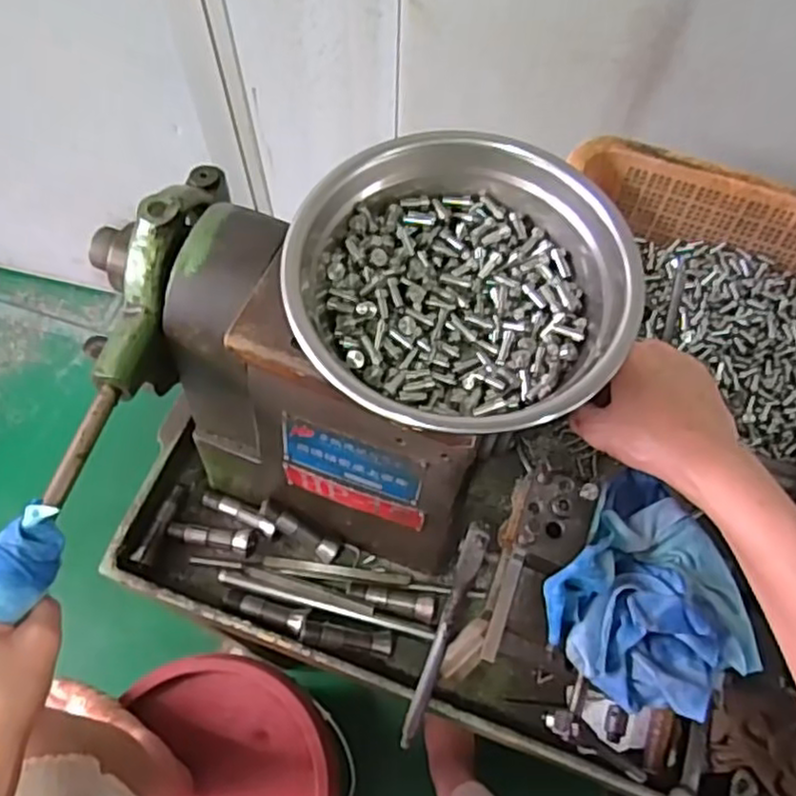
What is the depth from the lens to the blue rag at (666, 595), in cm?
37.9
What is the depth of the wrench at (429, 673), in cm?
50.7
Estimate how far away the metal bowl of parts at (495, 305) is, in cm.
36.4
